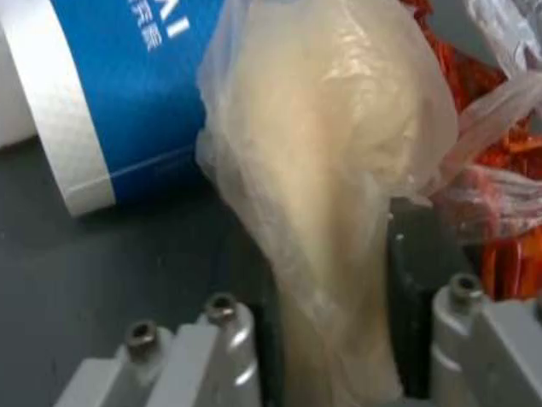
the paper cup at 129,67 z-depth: 132 mm
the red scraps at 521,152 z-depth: 164 mm
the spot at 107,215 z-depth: 163 mm
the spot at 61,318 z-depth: 136 mm
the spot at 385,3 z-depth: 106 mm
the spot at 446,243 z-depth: 90 mm
